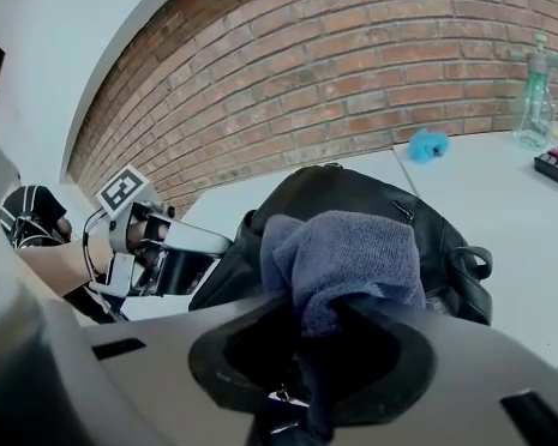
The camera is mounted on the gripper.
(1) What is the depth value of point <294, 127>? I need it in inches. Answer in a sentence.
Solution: From where the picture was taken, point <294, 127> is about 20.6 in away.
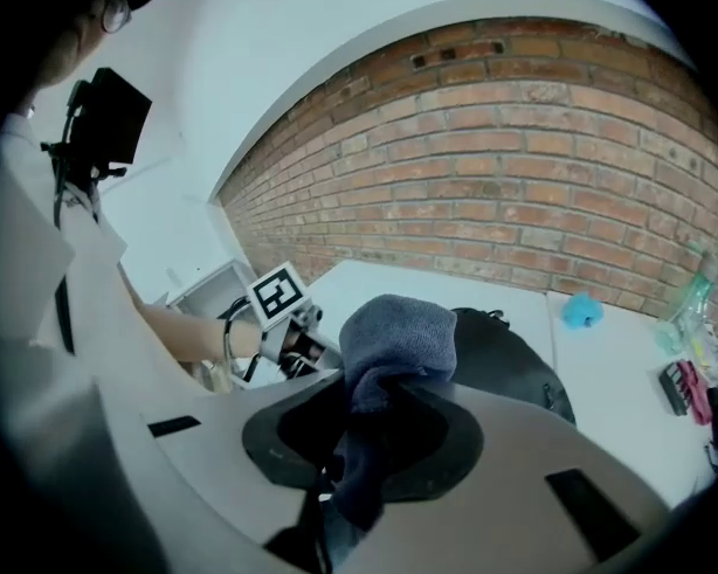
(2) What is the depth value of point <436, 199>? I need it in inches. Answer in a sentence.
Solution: From where the picture was taken, point <436, 199> is about 17.7 in away.
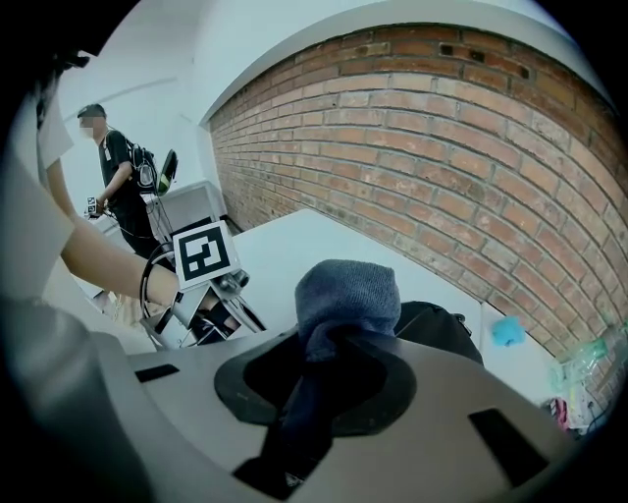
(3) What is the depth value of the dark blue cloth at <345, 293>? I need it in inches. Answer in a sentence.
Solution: From where the picture was taken, the dark blue cloth at <345, 293> is about 3.6 in away.
